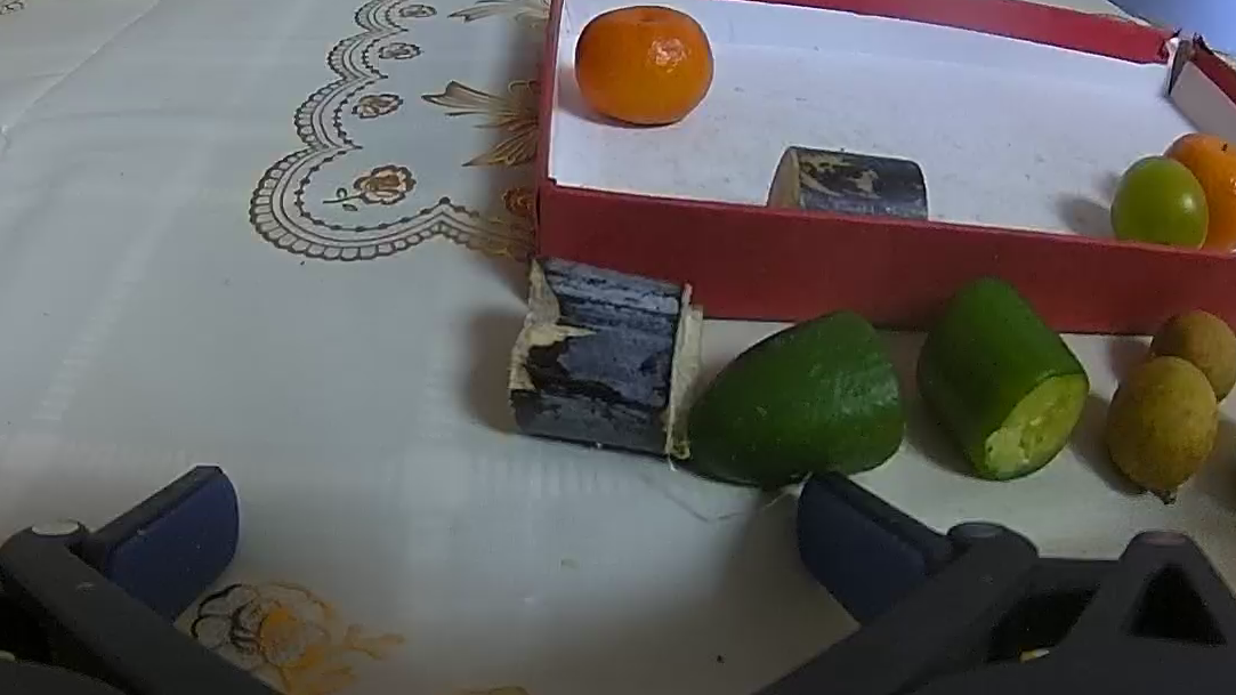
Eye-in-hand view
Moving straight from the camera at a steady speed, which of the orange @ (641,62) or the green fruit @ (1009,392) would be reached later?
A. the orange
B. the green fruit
A
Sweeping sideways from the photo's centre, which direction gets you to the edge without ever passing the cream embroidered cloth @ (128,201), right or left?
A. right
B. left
A
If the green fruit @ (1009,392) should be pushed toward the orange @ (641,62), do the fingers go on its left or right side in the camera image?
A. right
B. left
A
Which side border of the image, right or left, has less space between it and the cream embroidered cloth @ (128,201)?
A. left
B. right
A
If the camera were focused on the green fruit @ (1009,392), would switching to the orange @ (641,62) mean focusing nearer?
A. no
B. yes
A
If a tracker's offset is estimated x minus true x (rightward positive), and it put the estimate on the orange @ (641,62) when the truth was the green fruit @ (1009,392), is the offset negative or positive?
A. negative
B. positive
A
